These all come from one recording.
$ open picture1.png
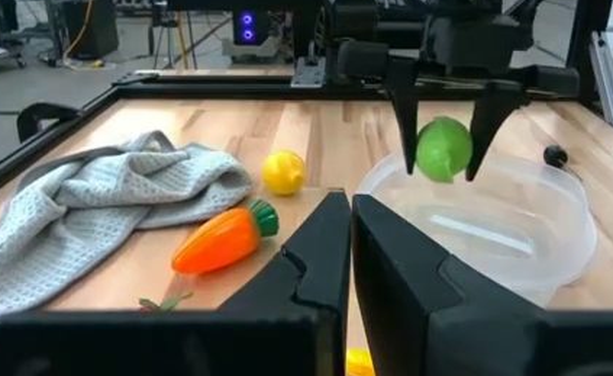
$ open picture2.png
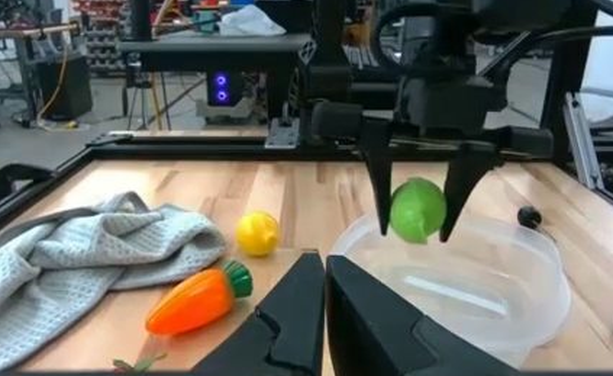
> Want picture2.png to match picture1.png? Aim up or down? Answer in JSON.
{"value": "down"}
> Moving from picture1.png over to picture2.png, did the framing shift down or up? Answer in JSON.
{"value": "up"}
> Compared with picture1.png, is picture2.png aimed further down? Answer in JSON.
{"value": "no"}
